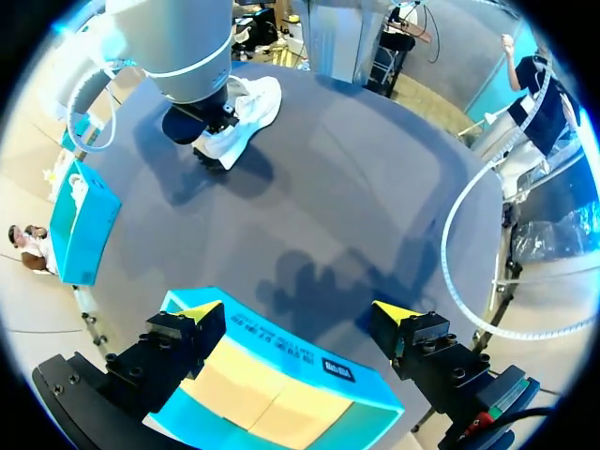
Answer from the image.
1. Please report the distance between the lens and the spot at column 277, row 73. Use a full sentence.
The camera sees the spot at column 277, row 73 at a depth of 48.3 cm.
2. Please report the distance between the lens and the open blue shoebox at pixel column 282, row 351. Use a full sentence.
The camera sees the open blue shoebox at pixel column 282, row 351 at a depth of 23.5 cm.
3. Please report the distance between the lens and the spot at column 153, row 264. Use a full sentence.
The camera sees the spot at column 153, row 264 at a depth of 36.4 cm.
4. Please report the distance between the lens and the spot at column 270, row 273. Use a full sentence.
The camera sees the spot at column 270, row 273 at a depth of 35.2 cm.
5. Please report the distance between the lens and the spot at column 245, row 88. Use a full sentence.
The camera sees the spot at column 245, row 88 at a depth of 31.9 cm.
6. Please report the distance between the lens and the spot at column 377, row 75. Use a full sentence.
The camera sees the spot at column 377, row 75 at a depth of 140.1 cm.
